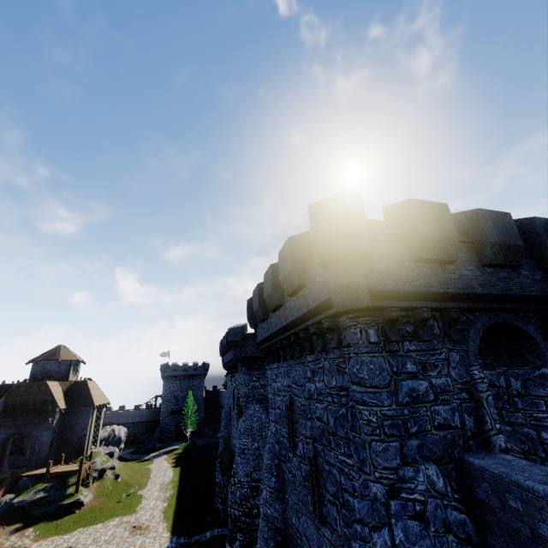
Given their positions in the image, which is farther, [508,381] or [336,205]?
[508,381]

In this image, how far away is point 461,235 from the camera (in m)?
8.78

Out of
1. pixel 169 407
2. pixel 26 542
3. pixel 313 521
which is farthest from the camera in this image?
pixel 169 407

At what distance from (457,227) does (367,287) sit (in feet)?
15.9

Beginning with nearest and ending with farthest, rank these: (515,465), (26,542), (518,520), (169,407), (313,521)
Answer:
1. (518,520)
2. (515,465)
3. (313,521)
4. (26,542)
5. (169,407)

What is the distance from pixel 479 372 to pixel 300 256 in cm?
602

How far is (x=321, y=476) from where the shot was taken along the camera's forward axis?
8547mm

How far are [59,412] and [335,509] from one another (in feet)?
129

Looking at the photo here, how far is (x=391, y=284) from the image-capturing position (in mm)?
7223

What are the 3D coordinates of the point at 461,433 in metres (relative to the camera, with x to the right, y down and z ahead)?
(4.62, 3.94, 6.76)

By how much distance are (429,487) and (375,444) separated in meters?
1.24

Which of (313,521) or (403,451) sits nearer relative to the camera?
(403,451)

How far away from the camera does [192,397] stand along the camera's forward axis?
61.3m

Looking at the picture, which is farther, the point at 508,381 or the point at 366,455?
the point at 508,381

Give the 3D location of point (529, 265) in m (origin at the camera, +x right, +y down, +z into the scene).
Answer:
(8.40, -0.27, 9.01)

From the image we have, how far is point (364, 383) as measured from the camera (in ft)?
22.2

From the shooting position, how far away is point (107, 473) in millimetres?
34125

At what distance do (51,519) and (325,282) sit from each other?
1458 inches

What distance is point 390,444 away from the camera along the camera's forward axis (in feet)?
20.4

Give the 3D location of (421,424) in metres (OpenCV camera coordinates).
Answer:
(3.55, 3.61, 6.58)

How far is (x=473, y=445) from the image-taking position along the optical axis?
674 cm

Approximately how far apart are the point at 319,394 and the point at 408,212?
6.26m

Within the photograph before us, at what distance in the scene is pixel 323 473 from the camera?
27.7 feet
